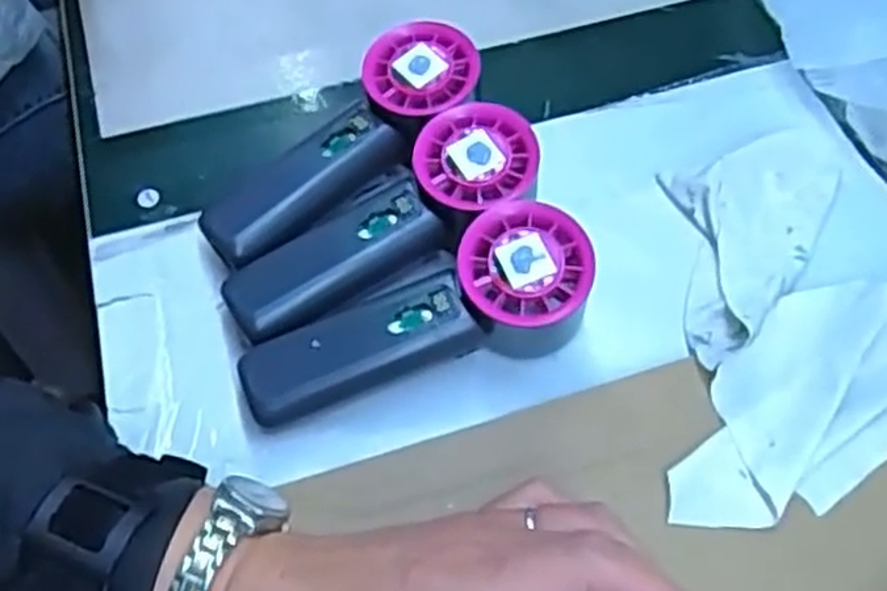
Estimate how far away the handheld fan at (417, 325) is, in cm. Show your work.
Edges: (240, 359), (596, 261)
Physical size ~ 16.0 cm
Apparent size = sqrt((596 - 240)**2 + (359 - 261)**2) = 369 px
Focal length ~ 900 px
Distance = focal length * physical size / apparent size = 900 * 16.0 / 369 = 39.0 cm
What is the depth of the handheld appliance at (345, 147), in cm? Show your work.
Edges: (222, 262), (461, 31)
Physical size ~ 16.2 cm
Apparent size = sqrt((461 - 222)**2 + (262 - 31)**2) = 332 px
Distance = focal length * physical size / apparent size = 900 * 16.2 / 332 = 43.9 cm
